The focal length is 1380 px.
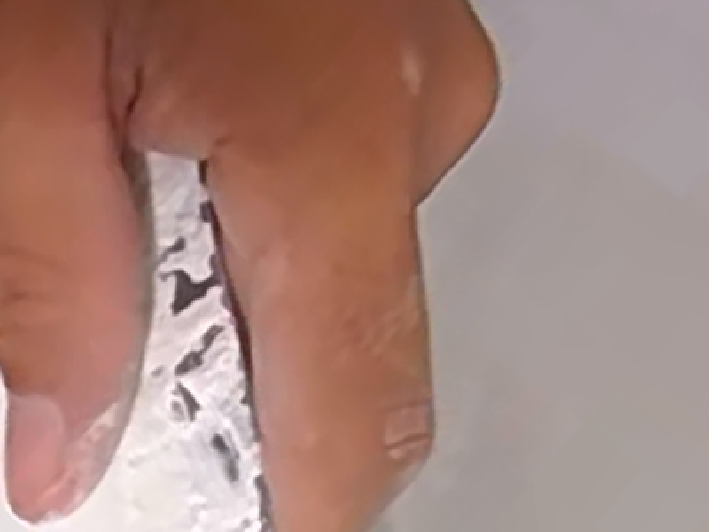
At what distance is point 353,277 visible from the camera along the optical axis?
0.526 feet

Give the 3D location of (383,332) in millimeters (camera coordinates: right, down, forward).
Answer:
(3, 8, 163)

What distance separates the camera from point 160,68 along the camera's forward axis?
0.17 m

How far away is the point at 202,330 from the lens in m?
0.18

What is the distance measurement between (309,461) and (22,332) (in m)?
0.04

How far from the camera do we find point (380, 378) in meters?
0.16

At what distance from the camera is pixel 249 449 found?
175 millimetres

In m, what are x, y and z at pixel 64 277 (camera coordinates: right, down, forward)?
(-0.036, 0.001, 0.170)

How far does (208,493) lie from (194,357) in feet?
0.06

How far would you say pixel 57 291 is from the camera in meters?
0.17

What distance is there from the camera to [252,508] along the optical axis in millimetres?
173

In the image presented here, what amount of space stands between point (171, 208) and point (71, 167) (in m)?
0.02

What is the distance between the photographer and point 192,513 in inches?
6.87

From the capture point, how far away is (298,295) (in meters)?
0.16

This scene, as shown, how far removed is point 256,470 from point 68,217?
0.04m

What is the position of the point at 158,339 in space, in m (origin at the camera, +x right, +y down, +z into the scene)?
(-0.026, 0.010, 0.185)

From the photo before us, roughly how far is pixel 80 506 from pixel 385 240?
0.05 m
